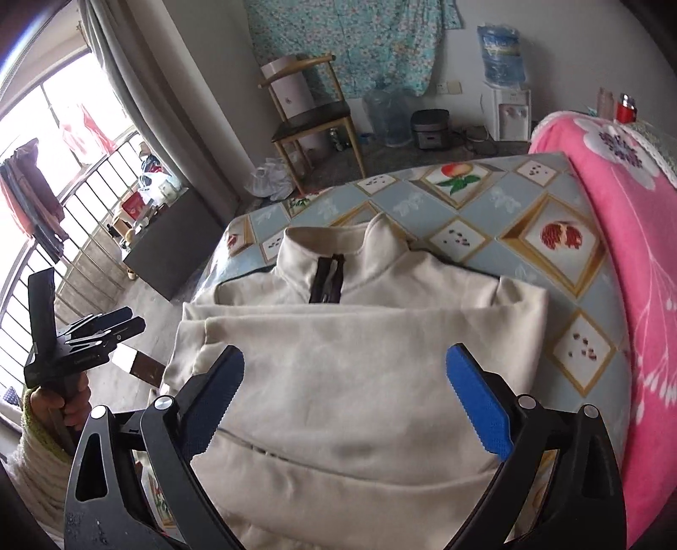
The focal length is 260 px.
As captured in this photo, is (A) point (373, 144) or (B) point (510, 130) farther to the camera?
(A) point (373, 144)

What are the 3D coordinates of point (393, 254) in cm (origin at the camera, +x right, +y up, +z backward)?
(5.2, 2.8, -28.5)

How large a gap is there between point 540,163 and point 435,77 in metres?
1.418

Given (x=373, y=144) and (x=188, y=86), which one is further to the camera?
(x=373, y=144)

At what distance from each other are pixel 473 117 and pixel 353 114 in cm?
82.1

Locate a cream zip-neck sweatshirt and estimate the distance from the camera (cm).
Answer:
(360, 372), 23.6 cm

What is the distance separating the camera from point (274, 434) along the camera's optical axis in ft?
0.712

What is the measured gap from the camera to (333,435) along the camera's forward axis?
20.5 centimetres

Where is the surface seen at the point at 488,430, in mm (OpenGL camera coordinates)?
(48, -50, -66)

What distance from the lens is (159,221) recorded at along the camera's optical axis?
3.690 feet

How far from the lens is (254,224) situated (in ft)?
1.594

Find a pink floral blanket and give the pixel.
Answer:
[626, 253]

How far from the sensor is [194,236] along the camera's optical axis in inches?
52.69

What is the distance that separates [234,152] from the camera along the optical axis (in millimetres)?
1406

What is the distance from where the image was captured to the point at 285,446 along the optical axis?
0.203 meters

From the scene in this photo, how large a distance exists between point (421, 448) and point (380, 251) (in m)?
0.207

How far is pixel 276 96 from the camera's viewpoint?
1231 mm

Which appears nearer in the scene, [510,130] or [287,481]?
[287,481]

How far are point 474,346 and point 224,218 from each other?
1.650m
